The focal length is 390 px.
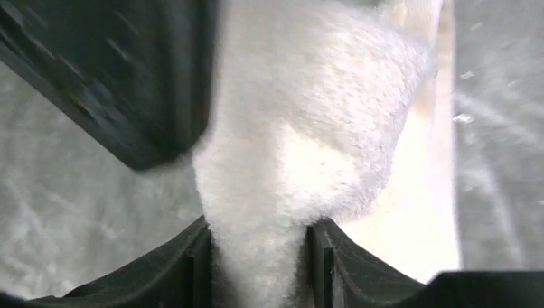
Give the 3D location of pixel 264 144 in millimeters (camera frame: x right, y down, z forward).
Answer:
(-2, -3, 121)

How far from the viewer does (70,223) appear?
206mm

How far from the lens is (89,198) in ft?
0.673

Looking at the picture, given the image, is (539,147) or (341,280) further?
(539,147)

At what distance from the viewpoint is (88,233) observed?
0.669 ft

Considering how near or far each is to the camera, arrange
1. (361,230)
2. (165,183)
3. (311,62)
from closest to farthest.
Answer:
(311,62) → (361,230) → (165,183)

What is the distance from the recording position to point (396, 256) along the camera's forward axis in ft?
0.548

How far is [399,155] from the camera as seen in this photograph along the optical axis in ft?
0.546

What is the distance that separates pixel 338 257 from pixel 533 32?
0.153m

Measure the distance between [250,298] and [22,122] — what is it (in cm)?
17.2

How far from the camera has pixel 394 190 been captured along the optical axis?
0.167 m

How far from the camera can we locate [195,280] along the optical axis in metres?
0.098

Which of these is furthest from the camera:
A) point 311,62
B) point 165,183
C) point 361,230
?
point 165,183

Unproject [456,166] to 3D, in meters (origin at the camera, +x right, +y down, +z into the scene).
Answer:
(0.084, 0.006, 0.176)

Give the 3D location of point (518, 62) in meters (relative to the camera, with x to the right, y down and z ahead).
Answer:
(0.111, -0.041, 0.175)

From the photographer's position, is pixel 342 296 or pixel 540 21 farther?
pixel 540 21

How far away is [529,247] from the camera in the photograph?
16.8 centimetres

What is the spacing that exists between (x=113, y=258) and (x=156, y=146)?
0.162m

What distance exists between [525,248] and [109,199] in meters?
0.200

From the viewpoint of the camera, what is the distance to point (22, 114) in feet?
0.706

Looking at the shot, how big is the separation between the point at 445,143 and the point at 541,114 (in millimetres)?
45

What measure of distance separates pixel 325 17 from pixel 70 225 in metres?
0.169

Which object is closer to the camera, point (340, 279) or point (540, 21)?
point (340, 279)
